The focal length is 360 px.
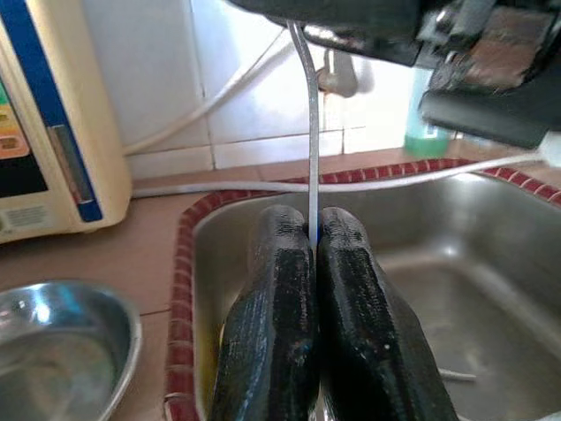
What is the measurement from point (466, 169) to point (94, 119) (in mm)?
446

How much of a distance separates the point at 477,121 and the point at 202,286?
312 mm

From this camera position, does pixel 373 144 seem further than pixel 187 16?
Yes

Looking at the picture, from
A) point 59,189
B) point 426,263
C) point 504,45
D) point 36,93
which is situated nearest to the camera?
point 504,45

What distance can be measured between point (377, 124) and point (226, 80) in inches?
9.22

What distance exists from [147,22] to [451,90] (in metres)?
0.43

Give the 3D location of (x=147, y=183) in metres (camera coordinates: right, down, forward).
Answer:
(-0.176, -0.036, 0.472)

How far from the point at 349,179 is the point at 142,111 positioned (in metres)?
0.28

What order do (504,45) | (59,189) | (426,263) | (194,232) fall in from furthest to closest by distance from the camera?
(426,263) > (194,232) > (59,189) > (504,45)

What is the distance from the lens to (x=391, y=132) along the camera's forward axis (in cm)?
54.8

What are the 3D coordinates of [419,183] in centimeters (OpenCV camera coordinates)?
(18.6, -3.6, 47.3)

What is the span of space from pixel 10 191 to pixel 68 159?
54 millimetres

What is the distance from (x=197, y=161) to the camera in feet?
1.63

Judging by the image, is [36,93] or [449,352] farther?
[449,352]

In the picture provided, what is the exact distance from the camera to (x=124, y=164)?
15.19 inches

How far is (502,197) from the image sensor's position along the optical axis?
1.486 feet

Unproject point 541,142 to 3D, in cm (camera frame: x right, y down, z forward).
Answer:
(5.7, -1.5, 7.7)

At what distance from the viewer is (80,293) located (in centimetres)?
24.8

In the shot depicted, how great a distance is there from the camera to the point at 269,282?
64 millimetres

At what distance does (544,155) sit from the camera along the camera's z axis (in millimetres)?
77

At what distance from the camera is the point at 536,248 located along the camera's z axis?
1.377ft

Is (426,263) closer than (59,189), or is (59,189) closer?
(59,189)

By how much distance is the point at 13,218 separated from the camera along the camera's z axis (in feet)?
1.00
